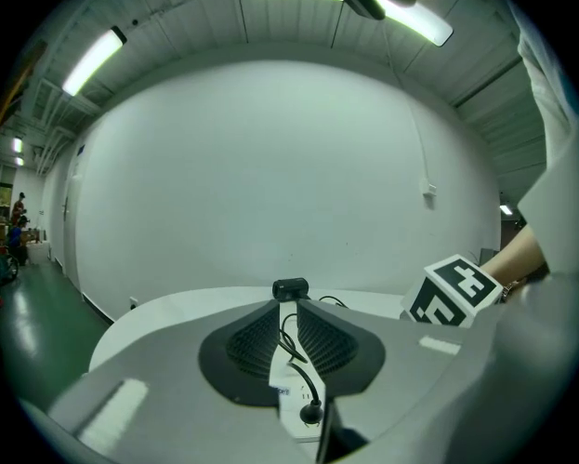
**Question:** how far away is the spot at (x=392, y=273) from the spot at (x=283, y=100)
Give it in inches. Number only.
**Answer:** 42.4

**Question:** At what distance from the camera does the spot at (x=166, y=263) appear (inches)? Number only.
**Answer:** 22.5

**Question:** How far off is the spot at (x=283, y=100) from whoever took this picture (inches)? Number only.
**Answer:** 23.1

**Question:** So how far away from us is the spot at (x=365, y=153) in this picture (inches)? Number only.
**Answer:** 23.7

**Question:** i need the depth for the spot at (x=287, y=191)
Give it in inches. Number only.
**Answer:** 23.3

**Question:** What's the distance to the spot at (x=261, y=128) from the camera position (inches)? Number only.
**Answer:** 23.0

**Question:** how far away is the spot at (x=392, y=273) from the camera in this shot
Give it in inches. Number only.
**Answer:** 24.1

